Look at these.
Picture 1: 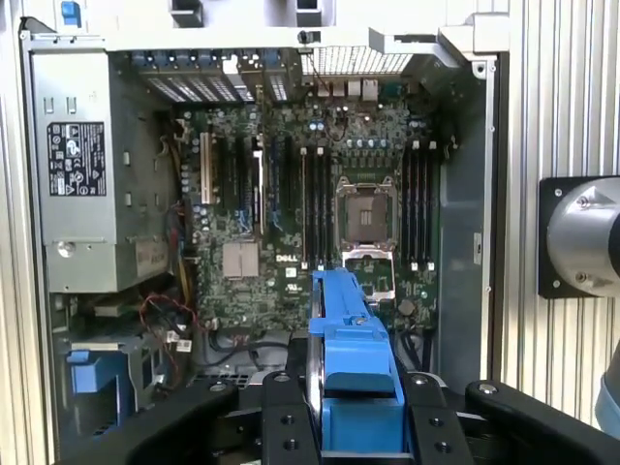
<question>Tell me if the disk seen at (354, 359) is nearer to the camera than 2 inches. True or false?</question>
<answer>False.</answer>
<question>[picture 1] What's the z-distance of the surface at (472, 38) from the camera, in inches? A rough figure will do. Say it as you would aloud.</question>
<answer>Thirteen inches.</answer>
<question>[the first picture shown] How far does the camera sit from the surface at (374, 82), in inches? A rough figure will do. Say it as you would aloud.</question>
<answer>Seventeen inches.</answer>
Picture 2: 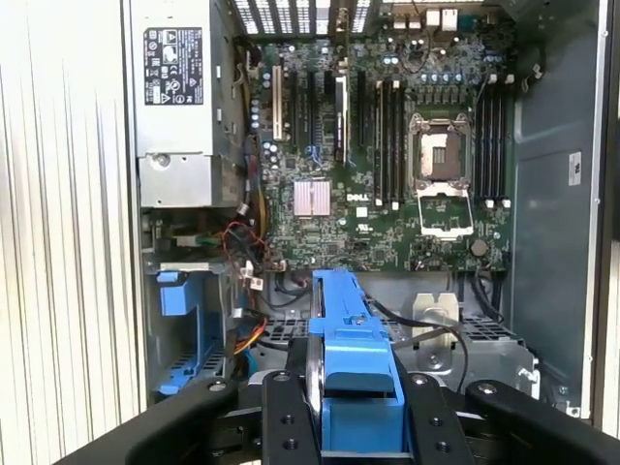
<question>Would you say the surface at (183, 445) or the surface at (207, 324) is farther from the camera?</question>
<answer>The surface at (207, 324).</answer>
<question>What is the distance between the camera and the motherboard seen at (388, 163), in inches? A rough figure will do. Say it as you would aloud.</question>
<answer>Eighteen inches.</answer>
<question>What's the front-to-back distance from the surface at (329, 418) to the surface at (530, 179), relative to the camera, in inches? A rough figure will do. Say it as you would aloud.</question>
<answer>Fourteen inches.</answer>
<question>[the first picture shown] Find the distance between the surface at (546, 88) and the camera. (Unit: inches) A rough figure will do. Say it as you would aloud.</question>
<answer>Nineteen inches.</answer>
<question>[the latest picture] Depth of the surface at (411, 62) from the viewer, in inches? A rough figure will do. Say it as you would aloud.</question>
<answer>Eighteen inches.</answer>
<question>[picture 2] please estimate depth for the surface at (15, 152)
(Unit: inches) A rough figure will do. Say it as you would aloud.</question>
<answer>Nineteen inches.</answer>
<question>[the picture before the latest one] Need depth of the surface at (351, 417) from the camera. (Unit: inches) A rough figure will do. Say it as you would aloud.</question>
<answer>Four inches.</answer>
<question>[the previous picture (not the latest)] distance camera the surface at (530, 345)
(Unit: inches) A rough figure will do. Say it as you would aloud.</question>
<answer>Twenty inches.</answer>
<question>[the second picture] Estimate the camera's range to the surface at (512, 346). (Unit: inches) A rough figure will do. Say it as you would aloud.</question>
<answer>Sixteen inches.</answer>
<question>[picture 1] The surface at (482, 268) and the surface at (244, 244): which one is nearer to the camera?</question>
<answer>The surface at (482, 268).</answer>
